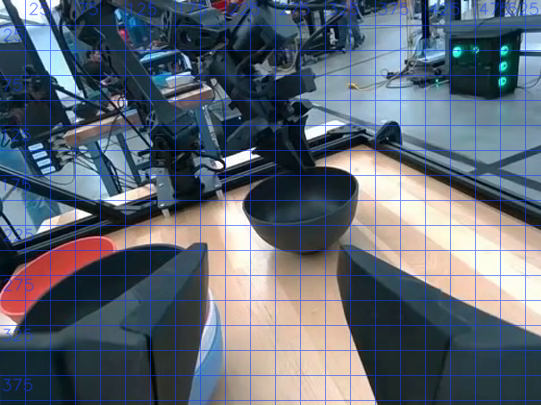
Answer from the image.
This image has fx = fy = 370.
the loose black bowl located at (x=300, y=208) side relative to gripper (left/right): right
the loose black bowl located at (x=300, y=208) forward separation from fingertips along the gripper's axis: 40.3 cm
